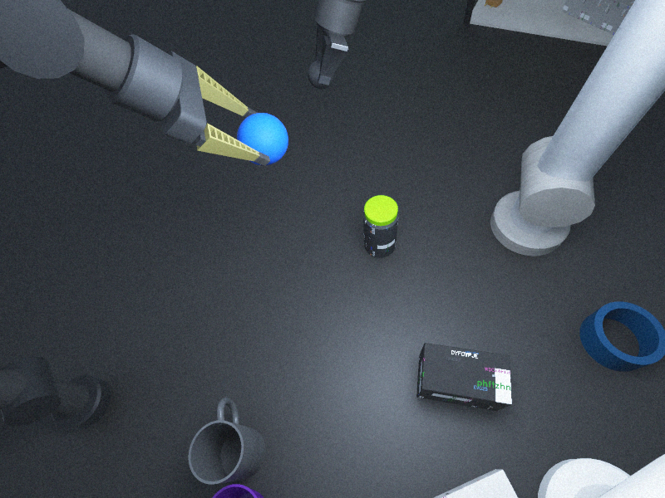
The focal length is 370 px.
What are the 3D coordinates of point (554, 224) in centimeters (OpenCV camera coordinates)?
(37.0, -4.1, 61.4)

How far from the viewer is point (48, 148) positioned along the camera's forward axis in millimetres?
980

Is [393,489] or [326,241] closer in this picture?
[393,489]

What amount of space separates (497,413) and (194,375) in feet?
1.639

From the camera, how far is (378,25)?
1.121 metres

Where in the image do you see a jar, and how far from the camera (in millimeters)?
(380, 226), 626 millimeters

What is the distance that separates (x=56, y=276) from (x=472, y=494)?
2.812 feet

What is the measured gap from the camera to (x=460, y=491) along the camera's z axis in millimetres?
491

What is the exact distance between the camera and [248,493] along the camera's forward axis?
0.542m

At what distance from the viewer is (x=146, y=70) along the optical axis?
0.336 m

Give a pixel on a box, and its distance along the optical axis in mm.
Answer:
(465, 377), 526 mm

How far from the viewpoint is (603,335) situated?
563 mm

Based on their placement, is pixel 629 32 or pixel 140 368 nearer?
pixel 629 32

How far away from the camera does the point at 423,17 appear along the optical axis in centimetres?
112.1

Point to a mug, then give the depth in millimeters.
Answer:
(224,449), 574 millimeters

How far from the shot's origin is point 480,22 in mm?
1066

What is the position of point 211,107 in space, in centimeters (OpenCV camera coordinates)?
(-32.9, -38.5, 100.2)

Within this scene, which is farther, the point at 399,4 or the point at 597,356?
the point at 399,4

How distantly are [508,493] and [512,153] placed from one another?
0.655 m

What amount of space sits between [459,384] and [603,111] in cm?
39.7
